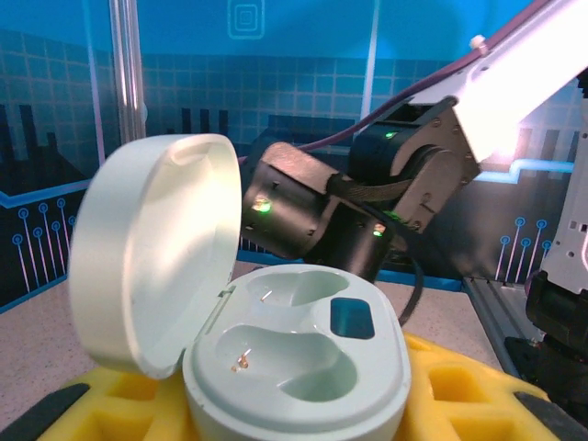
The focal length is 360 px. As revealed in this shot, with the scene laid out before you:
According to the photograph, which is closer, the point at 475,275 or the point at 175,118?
the point at 475,275

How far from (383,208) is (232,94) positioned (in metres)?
0.590

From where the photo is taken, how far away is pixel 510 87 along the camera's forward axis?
243 millimetres

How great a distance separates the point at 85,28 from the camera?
25.87 inches

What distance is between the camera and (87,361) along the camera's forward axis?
1.431 ft

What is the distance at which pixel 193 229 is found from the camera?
0.081 metres

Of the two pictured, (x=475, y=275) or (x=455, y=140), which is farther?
(x=475, y=275)

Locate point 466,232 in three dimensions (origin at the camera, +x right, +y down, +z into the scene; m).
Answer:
(0.336, 0.025, 0.694)

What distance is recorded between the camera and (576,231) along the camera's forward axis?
13.67 inches

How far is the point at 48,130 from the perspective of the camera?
609 millimetres

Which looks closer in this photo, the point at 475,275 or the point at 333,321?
the point at 333,321

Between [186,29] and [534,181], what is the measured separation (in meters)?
0.728

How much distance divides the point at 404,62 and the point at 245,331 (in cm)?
69.0

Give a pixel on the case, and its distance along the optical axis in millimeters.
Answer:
(303, 354), 62 millimeters

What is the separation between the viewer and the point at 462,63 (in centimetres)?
26.6

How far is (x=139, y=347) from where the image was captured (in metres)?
0.050

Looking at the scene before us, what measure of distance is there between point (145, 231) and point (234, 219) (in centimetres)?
3.4

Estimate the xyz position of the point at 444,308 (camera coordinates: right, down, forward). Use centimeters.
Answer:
(25.3, 14.8, 59.8)
